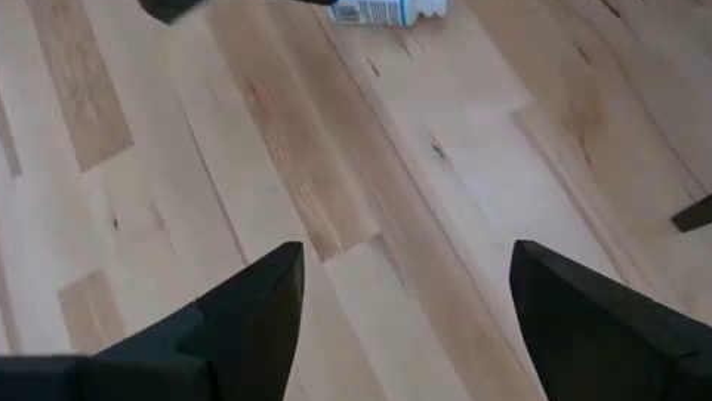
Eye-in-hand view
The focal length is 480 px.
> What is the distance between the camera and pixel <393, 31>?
~346 mm
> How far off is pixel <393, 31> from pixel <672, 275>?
~241 mm
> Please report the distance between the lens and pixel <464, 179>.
~312 mm
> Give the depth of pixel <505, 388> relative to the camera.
~279 mm
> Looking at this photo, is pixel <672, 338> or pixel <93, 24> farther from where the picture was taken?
pixel <93, 24>
